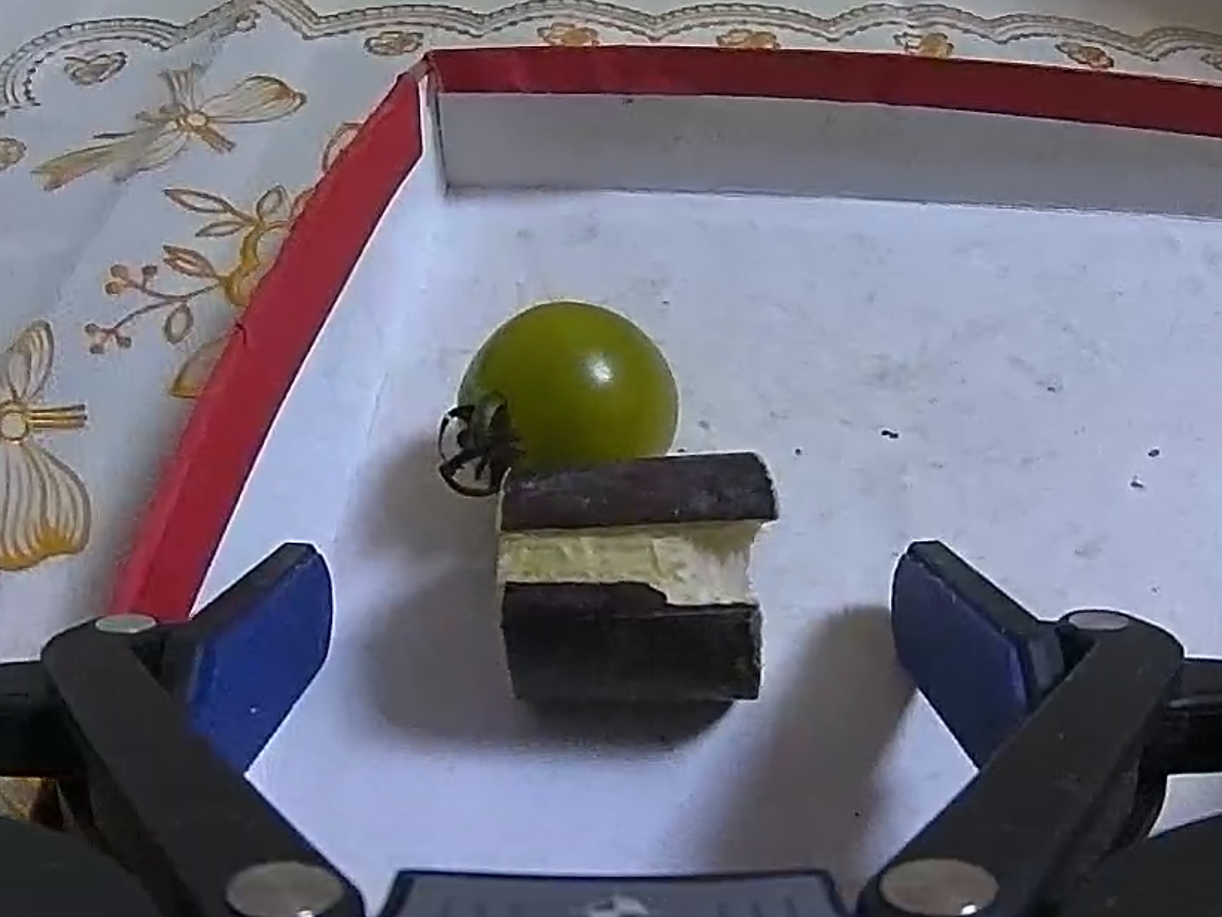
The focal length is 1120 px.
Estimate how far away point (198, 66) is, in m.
0.320
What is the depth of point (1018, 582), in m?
0.169
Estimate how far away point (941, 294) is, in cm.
22.6
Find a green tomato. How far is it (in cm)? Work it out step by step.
Location: (574, 385)
Edge pixels: (457, 400), (671, 369)
Apparent size = √((671 − 457)² + (400 − 369)²) = 216 px
Actual size ≈ 3.3 cm
Depth = focal length × actual size ÷ apparent size = 1120 × 3.3 ÷ 216 = 17.1 cm
